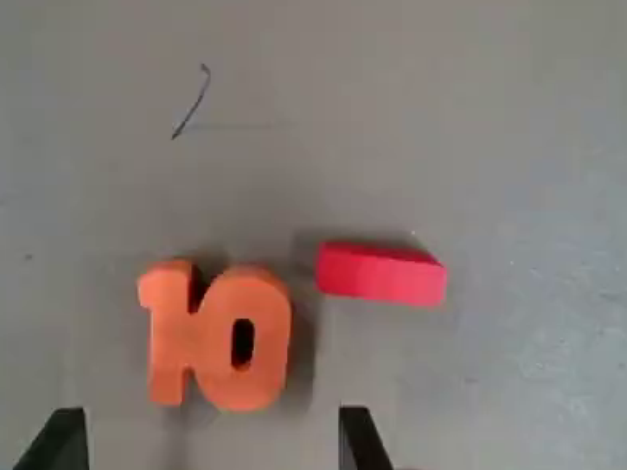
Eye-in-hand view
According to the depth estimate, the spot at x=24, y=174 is 6.2 inches from the camera.
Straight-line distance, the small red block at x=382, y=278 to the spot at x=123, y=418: 3.3 inches.
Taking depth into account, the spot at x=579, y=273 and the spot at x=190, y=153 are 4.2 inches apart.
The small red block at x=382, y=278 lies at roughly 6.2 inches from the camera.
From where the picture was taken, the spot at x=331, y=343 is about 6.7 inches away.
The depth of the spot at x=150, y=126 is 6.2 inches.
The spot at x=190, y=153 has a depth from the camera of 6.3 inches.
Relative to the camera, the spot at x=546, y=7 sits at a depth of 6.2 inches.
